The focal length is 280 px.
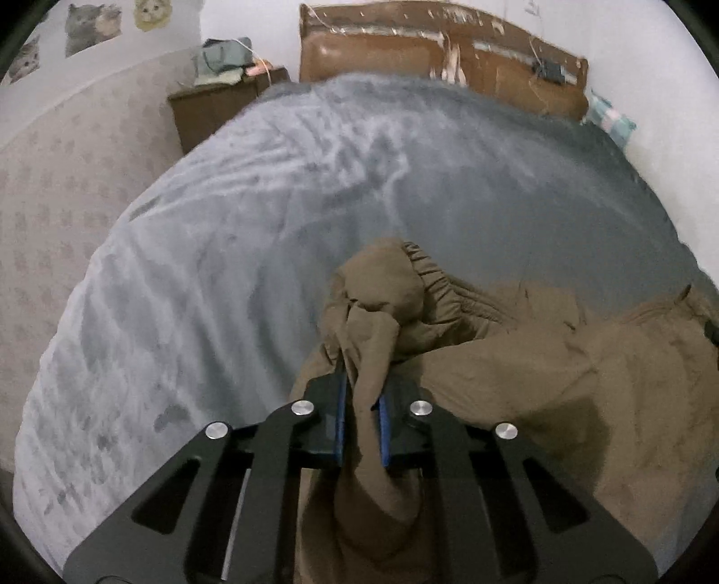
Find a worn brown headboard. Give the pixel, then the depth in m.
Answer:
(441, 59), 1.135 m

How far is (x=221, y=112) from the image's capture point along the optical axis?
1143mm

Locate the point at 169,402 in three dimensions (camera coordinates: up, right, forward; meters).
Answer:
(-0.117, -0.194, 0.224)

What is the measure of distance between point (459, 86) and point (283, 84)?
92.5 cm

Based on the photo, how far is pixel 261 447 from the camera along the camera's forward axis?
6.5 cm

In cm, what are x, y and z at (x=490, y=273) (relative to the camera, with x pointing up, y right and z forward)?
(2.3, 19.0, 36.2)

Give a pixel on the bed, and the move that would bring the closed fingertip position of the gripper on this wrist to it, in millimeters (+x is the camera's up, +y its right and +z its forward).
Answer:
(224,251), offset (88, -183, 225)

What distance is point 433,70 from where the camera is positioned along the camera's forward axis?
1.185 metres

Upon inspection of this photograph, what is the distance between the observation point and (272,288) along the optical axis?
0.324 m

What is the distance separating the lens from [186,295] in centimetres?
30.6

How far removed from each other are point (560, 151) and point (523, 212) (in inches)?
27.90

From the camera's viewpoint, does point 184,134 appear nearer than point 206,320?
No

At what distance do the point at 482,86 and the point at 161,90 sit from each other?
1.881 m

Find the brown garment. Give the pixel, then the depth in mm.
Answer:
[516,382], 159 mm

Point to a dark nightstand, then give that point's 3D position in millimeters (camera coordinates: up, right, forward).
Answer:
(210, 107), at (994, -789, 1121)

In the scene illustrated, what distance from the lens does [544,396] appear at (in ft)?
0.507

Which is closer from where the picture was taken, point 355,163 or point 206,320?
point 206,320

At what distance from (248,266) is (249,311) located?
71 mm

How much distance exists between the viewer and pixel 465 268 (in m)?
0.365

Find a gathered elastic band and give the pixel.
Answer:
(438,287)

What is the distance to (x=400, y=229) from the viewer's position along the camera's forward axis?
406 millimetres

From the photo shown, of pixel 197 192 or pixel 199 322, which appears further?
pixel 197 192
